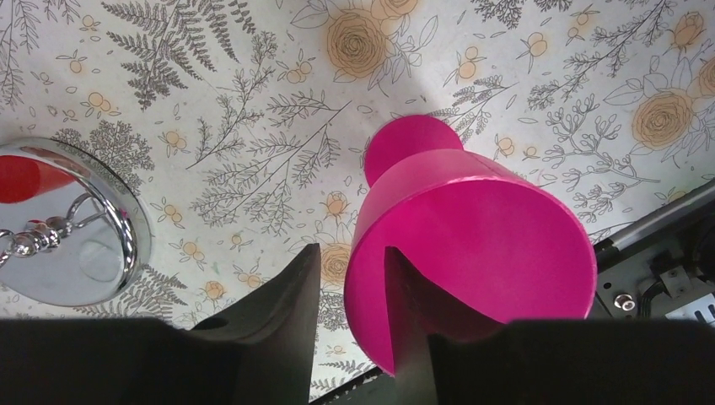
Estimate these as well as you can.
Input: What is the distance between the camera and pixel (527, 237)?
[A] 367 millimetres
[B] 145 millimetres
[C] 91 millimetres
[D] 231 millimetres
Output: [B] 145 millimetres
Input: Depth-wise, which is further back, pixel (328, 381) or pixel (129, 165)?
[A] pixel (129, 165)
[B] pixel (328, 381)
Output: [B] pixel (328, 381)
Input: camera to pixel (350, 153) distance pls
[A] 271 millimetres
[B] 130 millimetres
Output: [A] 271 millimetres
Input: What depth would a depth sensor at the camera report for pixel (188, 54)?
[A] 55 millimetres
[B] 26 millimetres
[C] 250 millimetres
[D] 117 millimetres
Output: [C] 250 millimetres
Input: Compute the depth of pixel (688, 193) in camera coordinates.
[A] 271 millimetres
[B] 546 millimetres
Output: [A] 271 millimetres
Input: From this vantage point, how far off is pixel (577, 283)?
[A] 121 millimetres
[B] 190 millimetres
Output: [A] 121 millimetres
